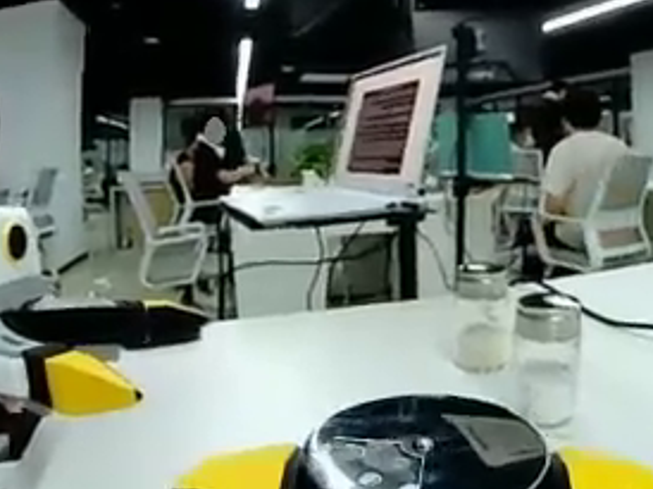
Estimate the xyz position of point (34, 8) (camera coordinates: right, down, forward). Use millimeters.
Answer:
(-2565, -1885, 3383)

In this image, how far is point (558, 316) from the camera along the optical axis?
0.945 ft

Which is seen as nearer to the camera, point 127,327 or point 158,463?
point 158,463

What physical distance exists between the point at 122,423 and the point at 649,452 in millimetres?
360

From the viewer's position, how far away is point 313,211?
714 millimetres

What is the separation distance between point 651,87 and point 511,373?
220.02 inches

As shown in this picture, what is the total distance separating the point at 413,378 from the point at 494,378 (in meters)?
0.068

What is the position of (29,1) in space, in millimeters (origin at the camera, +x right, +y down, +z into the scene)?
(-2800, -2081, 3583)

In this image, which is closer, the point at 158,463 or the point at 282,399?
the point at 158,463

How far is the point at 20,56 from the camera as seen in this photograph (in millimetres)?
3337

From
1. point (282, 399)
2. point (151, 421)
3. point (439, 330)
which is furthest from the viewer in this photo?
point (439, 330)

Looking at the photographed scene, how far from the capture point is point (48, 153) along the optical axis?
374.5 cm

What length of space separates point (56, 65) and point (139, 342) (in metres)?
4.387

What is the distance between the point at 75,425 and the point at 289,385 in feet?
0.592

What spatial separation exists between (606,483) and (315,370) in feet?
1.214

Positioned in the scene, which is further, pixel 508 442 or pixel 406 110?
pixel 406 110

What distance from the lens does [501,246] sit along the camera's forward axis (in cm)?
223.4

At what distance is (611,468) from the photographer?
0.263 feet

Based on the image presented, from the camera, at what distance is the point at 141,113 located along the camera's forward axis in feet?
16.103

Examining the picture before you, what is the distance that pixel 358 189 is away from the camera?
2.958ft

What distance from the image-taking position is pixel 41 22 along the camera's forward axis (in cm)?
347.4

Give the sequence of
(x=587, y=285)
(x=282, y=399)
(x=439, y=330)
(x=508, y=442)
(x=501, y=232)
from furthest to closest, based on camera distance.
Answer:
(x=501, y=232), (x=587, y=285), (x=439, y=330), (x=282, y=399), (x=508, y=442)

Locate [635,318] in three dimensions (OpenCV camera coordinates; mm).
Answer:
(345, 88, 489)
